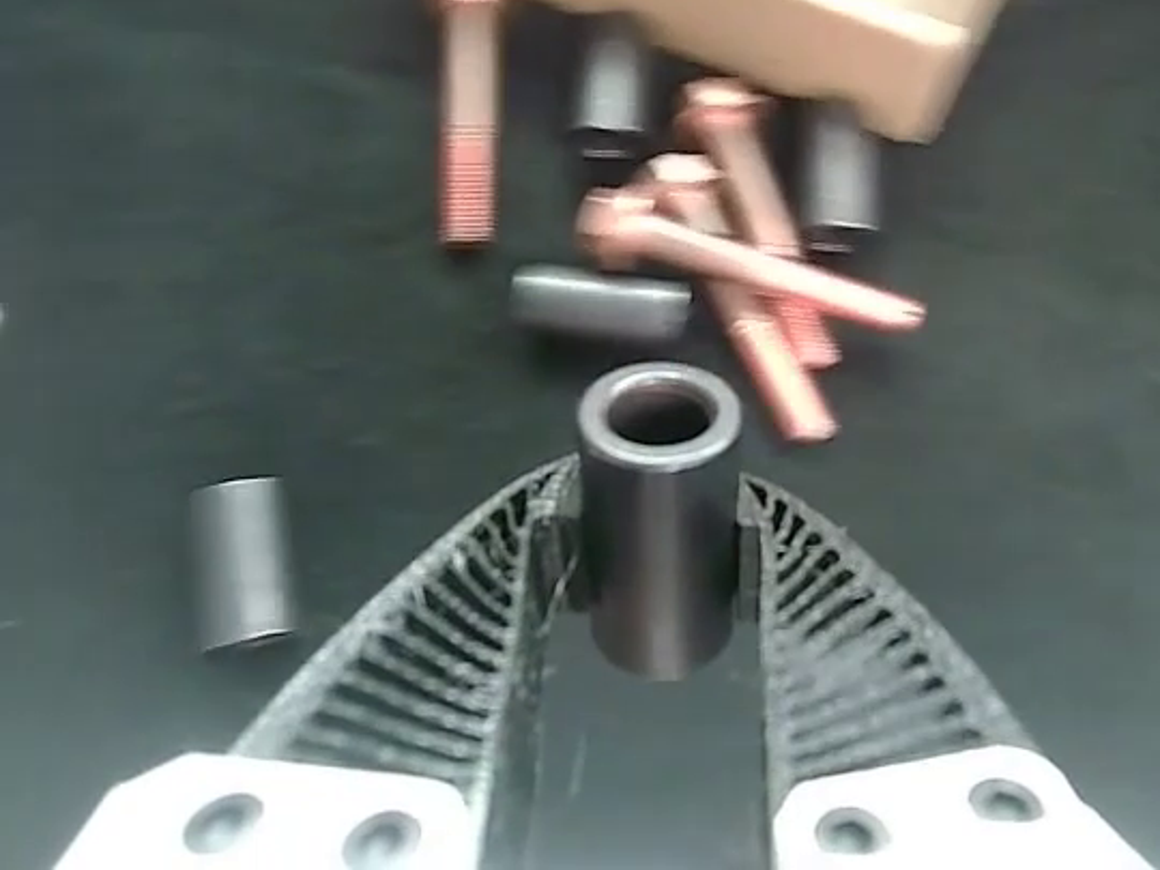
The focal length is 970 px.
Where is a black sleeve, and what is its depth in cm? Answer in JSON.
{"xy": [658, 523], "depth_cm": 11.5}
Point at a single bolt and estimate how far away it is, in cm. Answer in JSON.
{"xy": [460, 106], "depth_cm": 24.8}
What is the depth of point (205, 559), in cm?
22.4
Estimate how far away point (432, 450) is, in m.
0.231
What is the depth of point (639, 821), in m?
0.205
